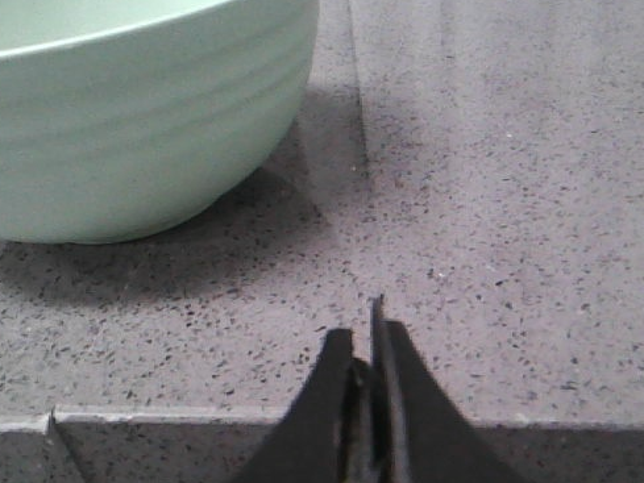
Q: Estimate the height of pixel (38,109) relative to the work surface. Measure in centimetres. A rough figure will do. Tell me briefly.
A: It's 8 centimeters up.
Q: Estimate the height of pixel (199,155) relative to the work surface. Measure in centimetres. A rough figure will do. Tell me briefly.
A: Its height is 5 centimeters.
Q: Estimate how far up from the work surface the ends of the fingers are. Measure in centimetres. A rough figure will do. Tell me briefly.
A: The tips are 6 centimeters up.
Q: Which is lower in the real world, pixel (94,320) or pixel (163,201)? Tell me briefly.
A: It's pixel (94,320).
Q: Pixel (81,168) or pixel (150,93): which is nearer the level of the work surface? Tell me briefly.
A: Pixel (81,168) is lower.
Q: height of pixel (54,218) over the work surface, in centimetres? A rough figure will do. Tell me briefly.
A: It's 4 centimeters up.
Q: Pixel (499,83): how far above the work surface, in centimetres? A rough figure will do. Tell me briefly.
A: Its height is 0 centimeters.
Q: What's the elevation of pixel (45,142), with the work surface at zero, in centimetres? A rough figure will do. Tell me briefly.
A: It's 7 centimeters up.
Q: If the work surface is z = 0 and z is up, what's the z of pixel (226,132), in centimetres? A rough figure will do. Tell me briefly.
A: Its height is 5 centimeters.
